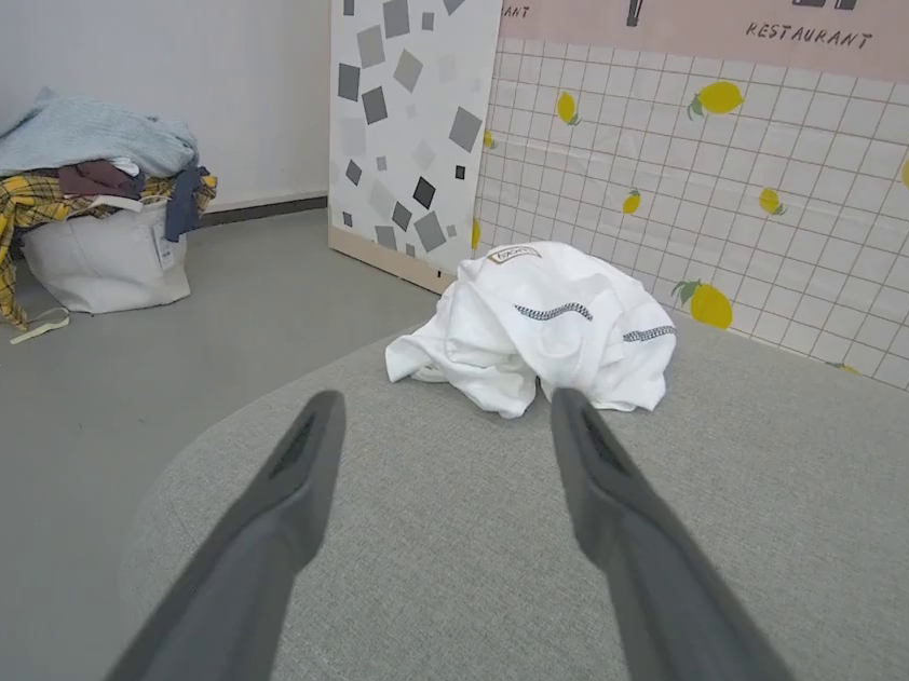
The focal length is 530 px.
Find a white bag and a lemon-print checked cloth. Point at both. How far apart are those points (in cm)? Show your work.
White bag: at (107, 262), depth ≈ 114.9 cm
Lemon-print checked cloth: at (25, 203), depth ≈ 99.1 cm
Gap in the image plane ≈ 10.9 cm
Depth gap = 114.9 - 99.1 = 15.8 cm
Total distance = sqrt(gap in the image plane^2 + depth gap^2) = sqrt(10.9^2 + 15.8^2) = 19.2 cm
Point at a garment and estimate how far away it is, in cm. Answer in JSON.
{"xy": [543, 316], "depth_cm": 35.9}
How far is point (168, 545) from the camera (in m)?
0.300
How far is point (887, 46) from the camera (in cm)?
72.0
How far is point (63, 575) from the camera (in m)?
0.664
